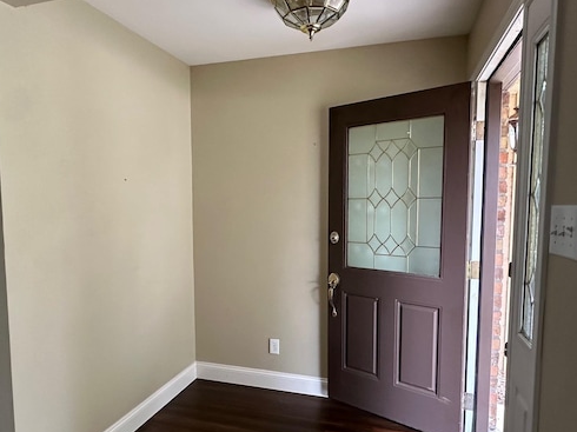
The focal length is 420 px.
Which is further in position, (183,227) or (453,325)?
(183,227)

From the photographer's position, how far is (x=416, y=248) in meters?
2.62

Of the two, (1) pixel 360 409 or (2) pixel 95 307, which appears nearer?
(2) pixel 95 307

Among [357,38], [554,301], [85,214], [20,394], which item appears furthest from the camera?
[357,38]

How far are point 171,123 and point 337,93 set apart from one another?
1.19 metres

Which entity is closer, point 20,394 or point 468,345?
point 20,394

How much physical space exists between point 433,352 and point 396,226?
797 millimetres

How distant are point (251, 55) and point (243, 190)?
960 millimetres

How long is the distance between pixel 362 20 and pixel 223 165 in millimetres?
1368

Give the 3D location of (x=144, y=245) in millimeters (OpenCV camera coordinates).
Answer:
(-946, 194, 2667)

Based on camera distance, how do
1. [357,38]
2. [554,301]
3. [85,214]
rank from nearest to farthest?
[554,301], [85,214], [357,38]

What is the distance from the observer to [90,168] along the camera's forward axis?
218 cm

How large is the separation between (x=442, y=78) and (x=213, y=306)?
2302 mm

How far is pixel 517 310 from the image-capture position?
4.85 ft

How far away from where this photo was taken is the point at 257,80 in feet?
10.2

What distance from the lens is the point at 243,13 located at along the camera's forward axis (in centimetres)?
237

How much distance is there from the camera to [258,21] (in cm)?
248

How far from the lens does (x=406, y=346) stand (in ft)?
8.55

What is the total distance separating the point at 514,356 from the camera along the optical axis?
1481mm

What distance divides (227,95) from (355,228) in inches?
54.3

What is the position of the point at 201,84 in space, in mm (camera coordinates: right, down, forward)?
(-667, -1006, 3218)

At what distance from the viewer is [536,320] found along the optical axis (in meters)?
1.20

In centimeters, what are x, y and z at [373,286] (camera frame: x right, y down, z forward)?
(55, 46, 273)
